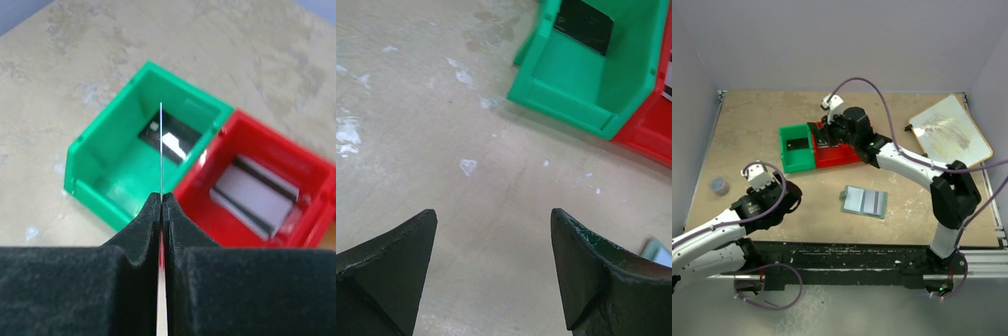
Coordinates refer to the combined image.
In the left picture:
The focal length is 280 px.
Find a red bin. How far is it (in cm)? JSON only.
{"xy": [301, 162], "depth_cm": 27.8}
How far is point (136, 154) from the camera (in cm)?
37.3
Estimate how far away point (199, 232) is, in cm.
9.1
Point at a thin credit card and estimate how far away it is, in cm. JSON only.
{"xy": [177, 132], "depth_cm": 37.3}
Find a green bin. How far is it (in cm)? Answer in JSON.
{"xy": [106, 172], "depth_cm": 36.9}
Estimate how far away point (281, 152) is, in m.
0.288
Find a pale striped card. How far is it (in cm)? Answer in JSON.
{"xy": [255, 197], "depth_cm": 32.8}
